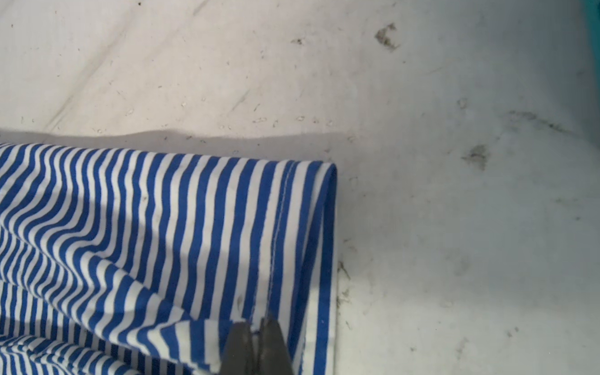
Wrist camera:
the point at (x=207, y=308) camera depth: 5.6 inches
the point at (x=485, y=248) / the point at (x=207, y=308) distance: 4.6 inches
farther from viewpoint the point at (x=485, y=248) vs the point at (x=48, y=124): the point at (x=48, y=124)
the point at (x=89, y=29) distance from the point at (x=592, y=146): 9.5 inches
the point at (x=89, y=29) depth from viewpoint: 6.4 inches
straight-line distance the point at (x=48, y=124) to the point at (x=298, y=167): 6.6 inches
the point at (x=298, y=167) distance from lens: 5.1 inches
